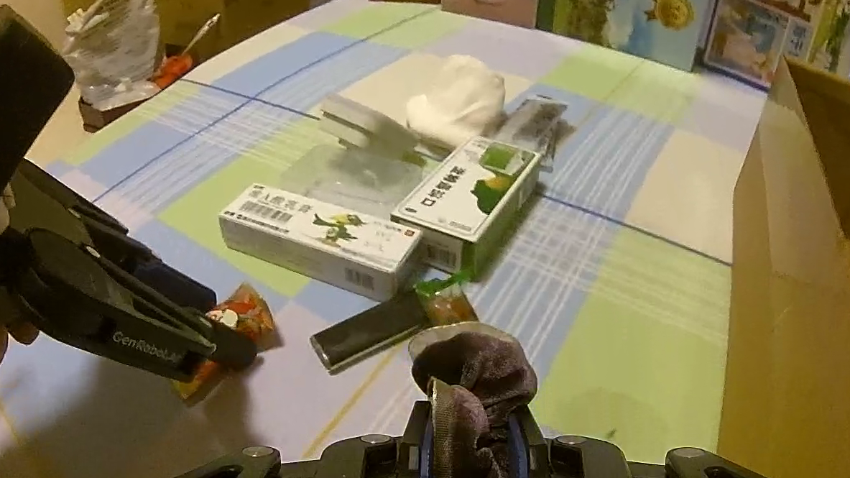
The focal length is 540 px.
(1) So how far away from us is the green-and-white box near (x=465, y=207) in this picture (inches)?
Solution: around 12.6 inches
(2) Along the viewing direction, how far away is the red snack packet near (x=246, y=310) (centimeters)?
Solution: around 26.7 centimeters
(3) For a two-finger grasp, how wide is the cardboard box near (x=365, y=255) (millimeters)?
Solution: around 45 millimeters
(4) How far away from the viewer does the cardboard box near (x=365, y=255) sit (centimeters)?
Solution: around 29.0 centimeters
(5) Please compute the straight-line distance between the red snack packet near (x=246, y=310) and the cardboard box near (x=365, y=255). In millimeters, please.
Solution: around 71 millimeters
